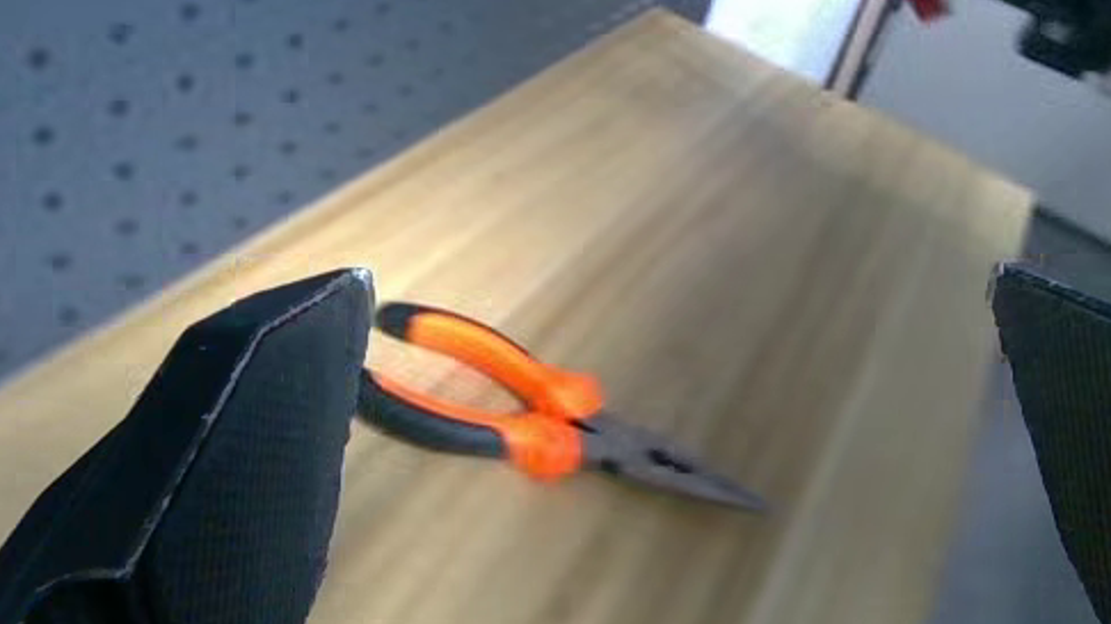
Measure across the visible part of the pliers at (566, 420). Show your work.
Physical size: about 4.1 cm
Opposite edges: (547, 478), (582, 374)
Apparent size = sqrt((582 - 547)^2 + (478 - 374)^2) = 110 px
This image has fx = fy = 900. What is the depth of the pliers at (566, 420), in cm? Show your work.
Distance = focal length * physical size / apparent size = 900 * 4.1 / 110 = 33.5 cm
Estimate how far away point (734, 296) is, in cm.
42.2
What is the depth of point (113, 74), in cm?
26.2
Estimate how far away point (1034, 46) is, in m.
0.376
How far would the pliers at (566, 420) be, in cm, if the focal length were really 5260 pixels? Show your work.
Distance = focal length * physical size / apparent size = 5260 * 4.1 / 110 = 196.1 cm
